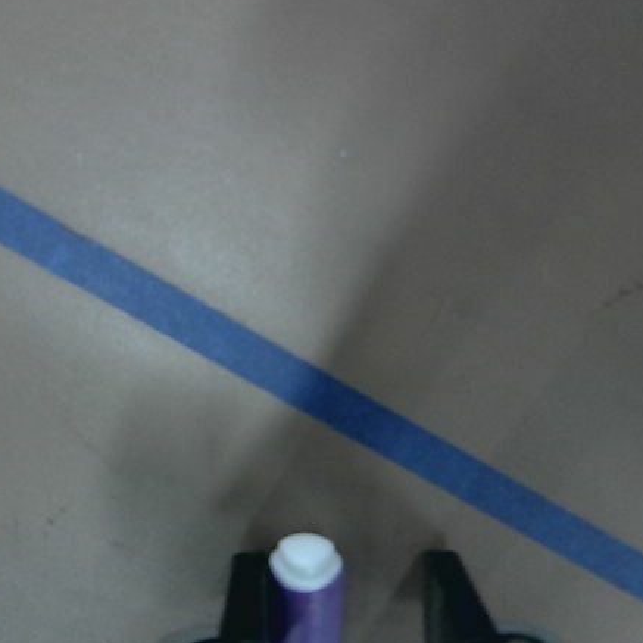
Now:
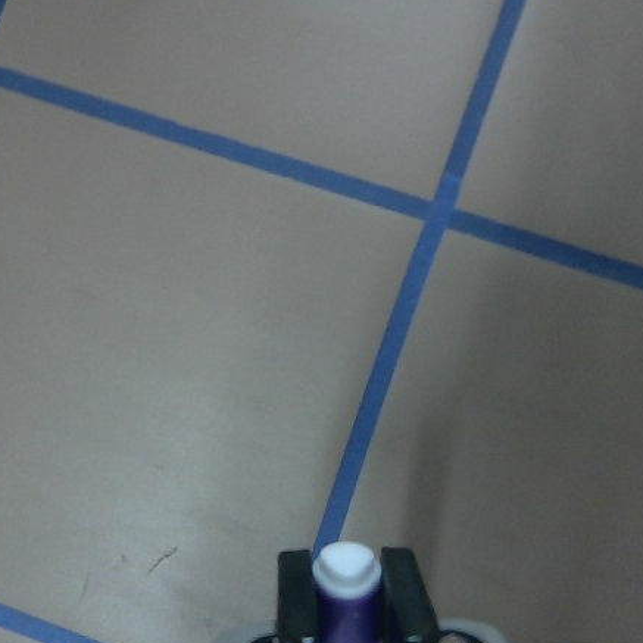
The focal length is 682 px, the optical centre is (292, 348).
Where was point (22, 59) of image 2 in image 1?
out of view
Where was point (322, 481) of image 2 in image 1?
out of view
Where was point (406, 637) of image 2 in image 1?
on the gripper
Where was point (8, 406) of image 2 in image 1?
out of view
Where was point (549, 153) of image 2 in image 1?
out of view
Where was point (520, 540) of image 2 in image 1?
out of view
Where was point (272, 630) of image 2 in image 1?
on the gripper
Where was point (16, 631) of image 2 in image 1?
[246, 387]
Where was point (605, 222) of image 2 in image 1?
out of view
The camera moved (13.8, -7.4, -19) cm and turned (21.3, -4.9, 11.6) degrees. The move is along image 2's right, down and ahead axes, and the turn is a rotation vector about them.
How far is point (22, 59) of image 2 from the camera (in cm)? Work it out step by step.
Same point in image 1: out of view, so can't triangulate
Estimated depth ≈ 33.7 cm
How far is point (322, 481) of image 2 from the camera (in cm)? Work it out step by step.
Same point in image 1: out of view, so can't triangulate
Estimated depth ≈ 31.4 cm
